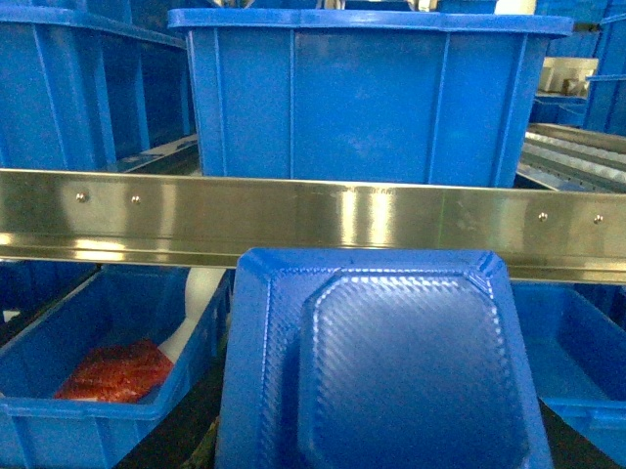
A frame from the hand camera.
- the spot at <181, 110> range from camera: 68.1 cm
- 3D dist the spot at <134, 98> to the spot at <172, 159>: 9.0 cm
- range the spot at <181, 110> to the spot at <308, 236>: 43.7 cm
- the spot at <563, 137> z-depth: 109.4 cm
- which nearer the spot at <172, 159> or the spot at <308, 236>: the spot at <308, 236>
- the spot at <134, 98> z distance from camera: 48.7 cm
